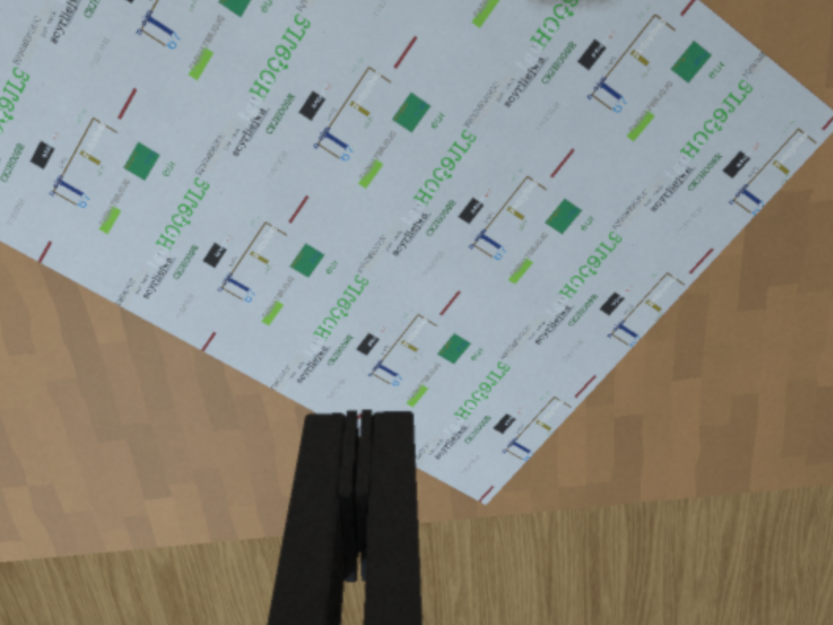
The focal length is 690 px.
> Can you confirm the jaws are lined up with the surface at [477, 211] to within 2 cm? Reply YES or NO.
NO
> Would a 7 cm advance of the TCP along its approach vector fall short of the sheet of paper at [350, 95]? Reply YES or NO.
YES
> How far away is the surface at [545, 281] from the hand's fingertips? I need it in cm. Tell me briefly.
13.2 cm in a straight line.
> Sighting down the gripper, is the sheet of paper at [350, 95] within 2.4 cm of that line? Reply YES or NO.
NO
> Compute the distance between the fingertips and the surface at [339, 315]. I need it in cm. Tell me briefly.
Around 11.9 cm to the surface at [339, 315].
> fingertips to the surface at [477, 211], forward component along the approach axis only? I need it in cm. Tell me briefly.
About 11.4 cm.
